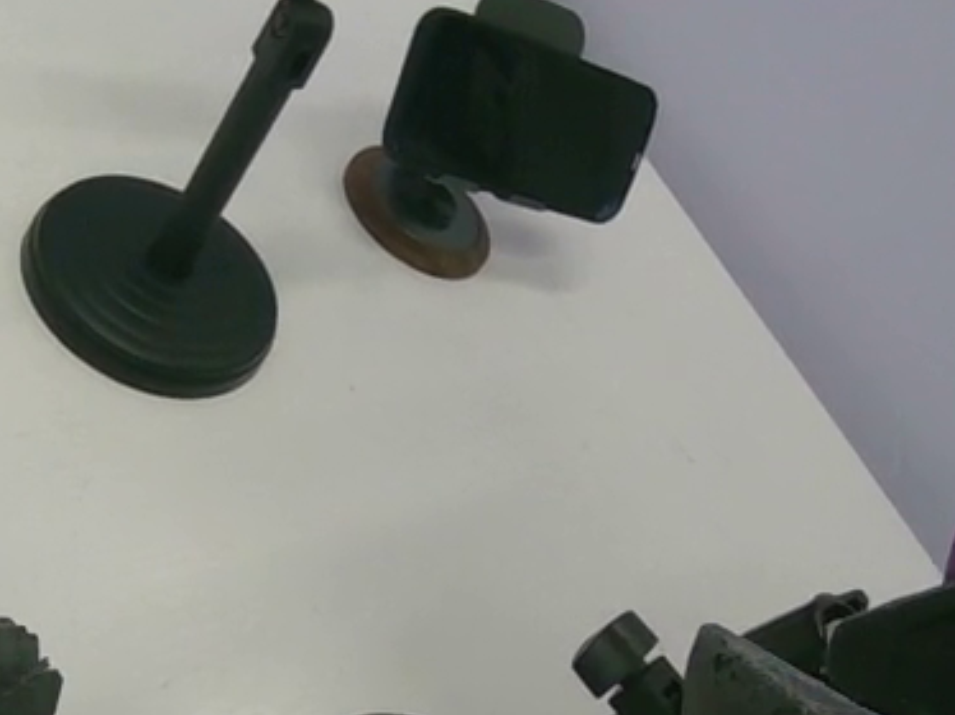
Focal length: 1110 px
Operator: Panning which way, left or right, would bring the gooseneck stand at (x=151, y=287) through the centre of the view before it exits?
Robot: Left
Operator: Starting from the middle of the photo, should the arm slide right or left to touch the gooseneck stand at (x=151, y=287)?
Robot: Left
